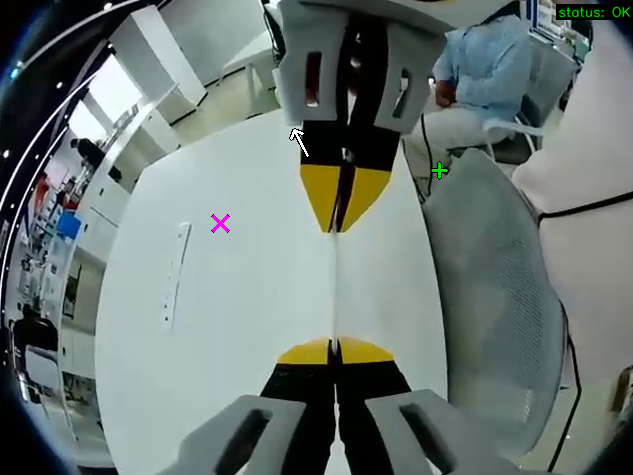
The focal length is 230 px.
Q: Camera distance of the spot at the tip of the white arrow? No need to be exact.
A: Approx. 62cm.
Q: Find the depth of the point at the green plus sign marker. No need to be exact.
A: Approx. 94cm.
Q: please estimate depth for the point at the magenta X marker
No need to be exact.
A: Approx. 53cm.
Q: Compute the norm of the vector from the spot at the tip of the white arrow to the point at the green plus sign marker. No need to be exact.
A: Approx. 73cm.
